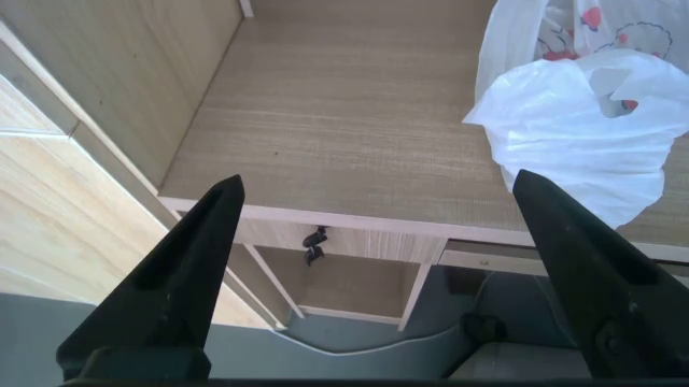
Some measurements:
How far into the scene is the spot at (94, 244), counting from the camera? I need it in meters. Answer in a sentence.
The spot at (94, 244) has a depth from the camera of 0.454 m.

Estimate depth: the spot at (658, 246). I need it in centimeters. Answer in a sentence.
The z-distance from the camera to the spot at (658, 246) is 30.5 cm.

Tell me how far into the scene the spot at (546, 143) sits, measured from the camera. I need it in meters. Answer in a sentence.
The distance between the lens and the spot at (546, 143) is 0.265 m.

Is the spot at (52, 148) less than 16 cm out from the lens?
no

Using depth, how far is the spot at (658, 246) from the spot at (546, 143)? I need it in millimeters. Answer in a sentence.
The straight-line distance between the spot at (658, 246) and the spot at (546, 143) is 154 mm.

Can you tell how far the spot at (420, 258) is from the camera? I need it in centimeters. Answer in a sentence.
From the viewpoint of this photo, the spot at (420, 258) is 43.3 cm away.

